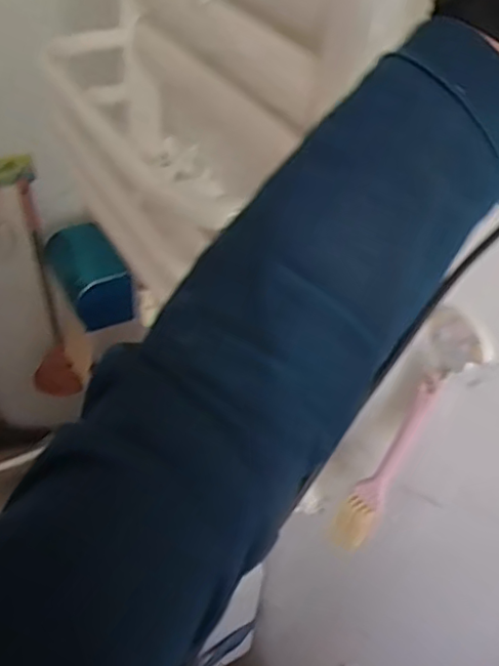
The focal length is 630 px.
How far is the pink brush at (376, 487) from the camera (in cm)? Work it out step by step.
Edge pixels: (432, 372), (343, 548)
True span across the view ≈ 17.3 cm
Span in the image = √((432 - 343)² + (548 - 372)²) = 197 px
Depth = focal length · true span / span in the image = 630 · 17.3 / 197 = 55.3 cm
